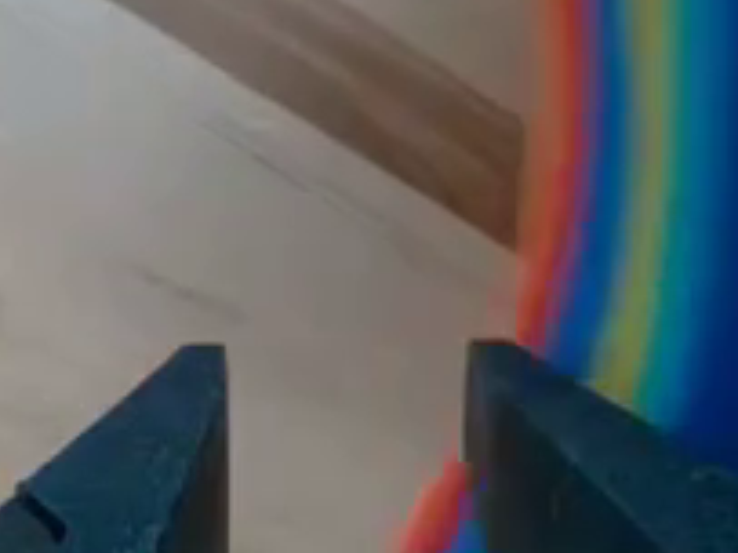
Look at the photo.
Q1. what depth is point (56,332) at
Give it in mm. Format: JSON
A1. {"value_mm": 178}

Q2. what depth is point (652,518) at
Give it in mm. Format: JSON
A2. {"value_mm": 75}

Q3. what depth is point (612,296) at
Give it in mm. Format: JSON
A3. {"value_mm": 101}

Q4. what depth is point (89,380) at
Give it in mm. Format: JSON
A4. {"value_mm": 180}

